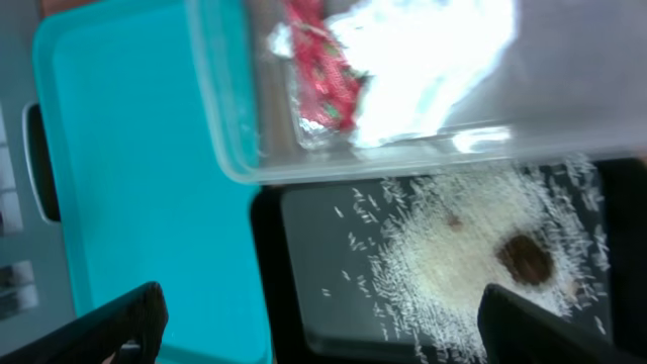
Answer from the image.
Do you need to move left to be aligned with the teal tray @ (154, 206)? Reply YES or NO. YES
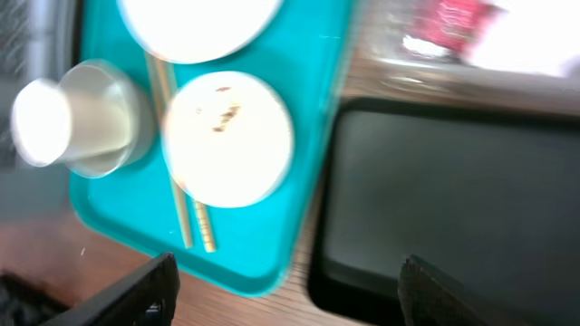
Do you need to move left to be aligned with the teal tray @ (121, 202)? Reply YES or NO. YES
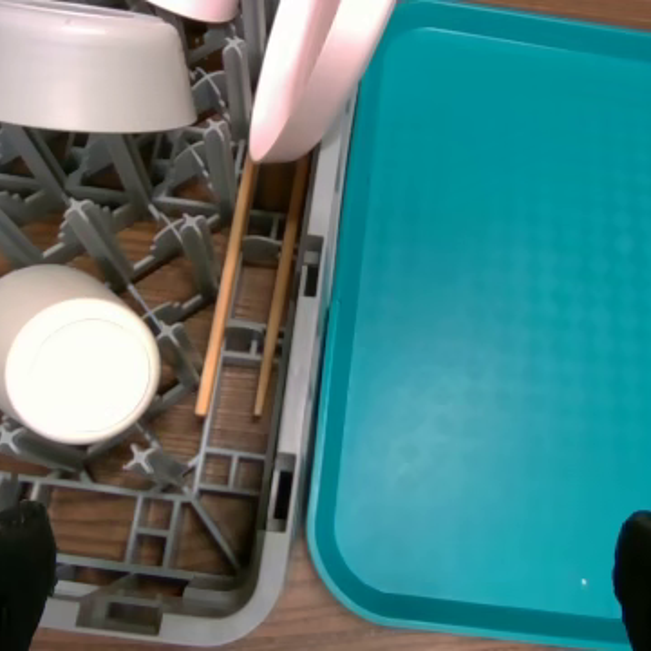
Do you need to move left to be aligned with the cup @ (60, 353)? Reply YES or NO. YES
